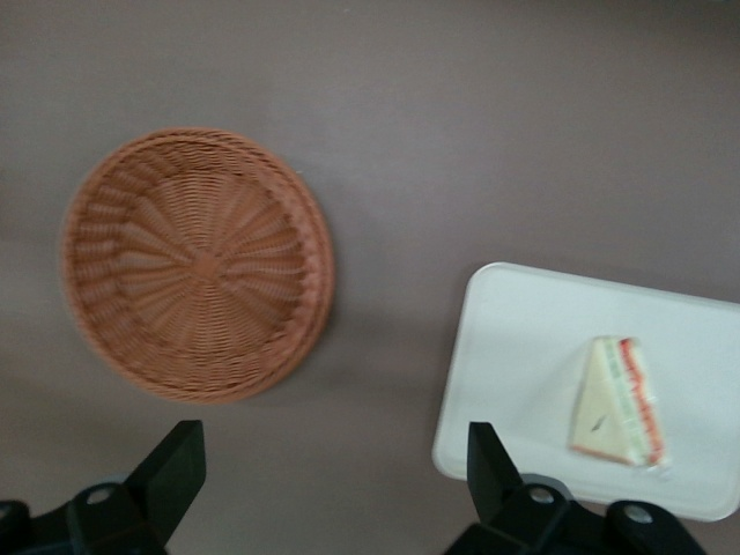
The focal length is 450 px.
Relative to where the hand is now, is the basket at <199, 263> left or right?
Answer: left
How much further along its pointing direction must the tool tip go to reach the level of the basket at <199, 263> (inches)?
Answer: 14.1
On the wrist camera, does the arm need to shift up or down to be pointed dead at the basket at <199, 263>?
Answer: up
